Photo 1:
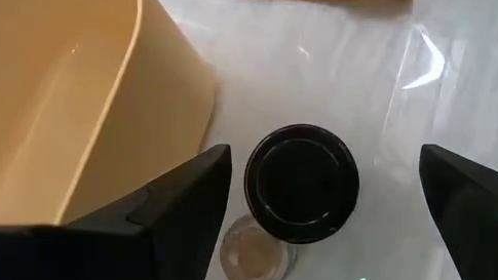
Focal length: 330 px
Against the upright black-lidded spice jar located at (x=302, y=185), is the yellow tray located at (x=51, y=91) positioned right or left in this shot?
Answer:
left
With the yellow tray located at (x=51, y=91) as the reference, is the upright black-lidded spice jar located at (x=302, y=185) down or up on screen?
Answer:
down
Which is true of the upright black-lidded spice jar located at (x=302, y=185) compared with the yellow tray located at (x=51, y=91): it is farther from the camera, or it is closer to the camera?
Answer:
closer
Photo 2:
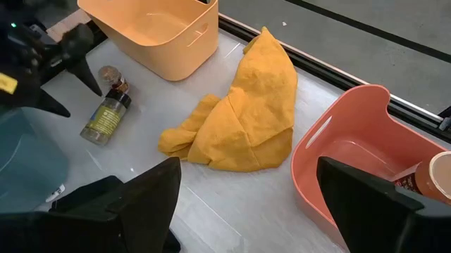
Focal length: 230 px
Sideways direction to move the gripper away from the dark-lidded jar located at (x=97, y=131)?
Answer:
right
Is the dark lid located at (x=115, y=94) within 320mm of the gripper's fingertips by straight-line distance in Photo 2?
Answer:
no
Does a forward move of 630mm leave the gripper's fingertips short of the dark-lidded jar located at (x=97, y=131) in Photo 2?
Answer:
no
